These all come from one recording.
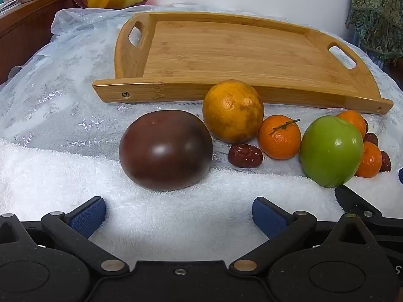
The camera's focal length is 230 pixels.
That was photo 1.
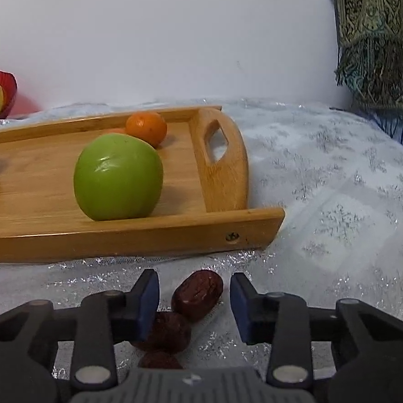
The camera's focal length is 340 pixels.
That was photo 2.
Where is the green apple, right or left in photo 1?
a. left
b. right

b

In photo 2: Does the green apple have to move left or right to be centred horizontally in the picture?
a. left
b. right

b

